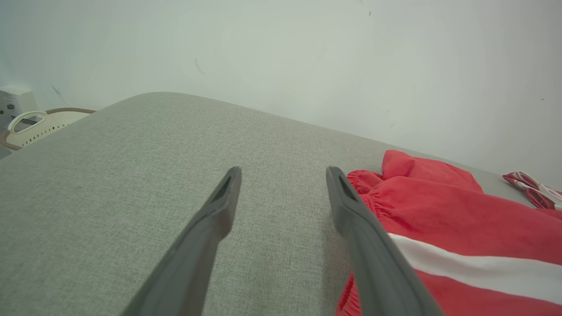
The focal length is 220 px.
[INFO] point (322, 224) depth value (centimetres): 20.3
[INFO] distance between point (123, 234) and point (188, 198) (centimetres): 5.5
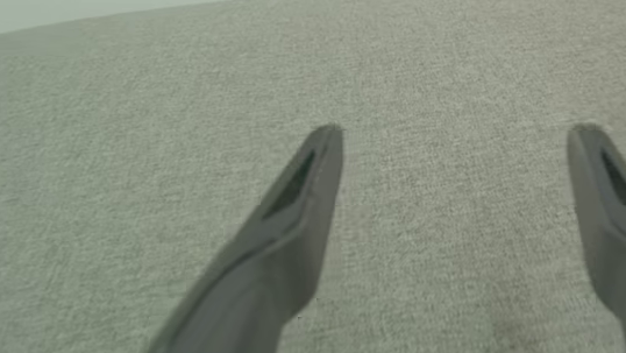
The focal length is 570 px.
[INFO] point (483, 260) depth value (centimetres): 15.5
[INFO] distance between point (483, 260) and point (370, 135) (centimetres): 6.6
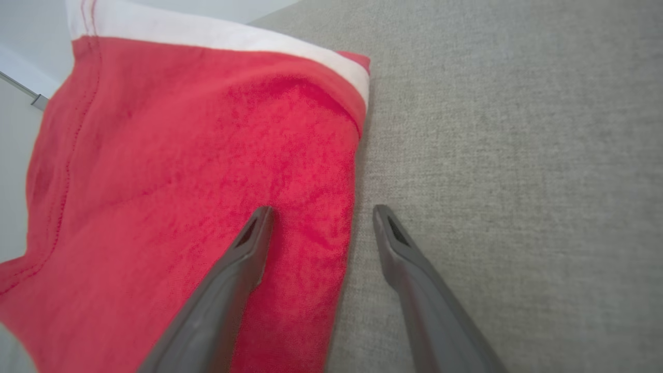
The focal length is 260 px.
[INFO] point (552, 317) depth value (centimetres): 6.0
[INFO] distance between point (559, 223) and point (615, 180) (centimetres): 1.9
